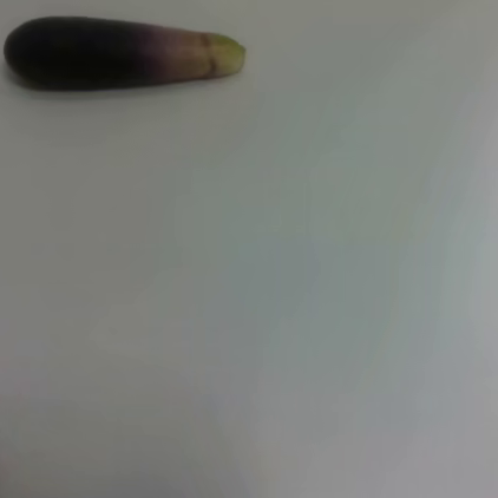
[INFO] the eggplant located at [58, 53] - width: 0.042 m
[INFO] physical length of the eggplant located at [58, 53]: 0.155 m
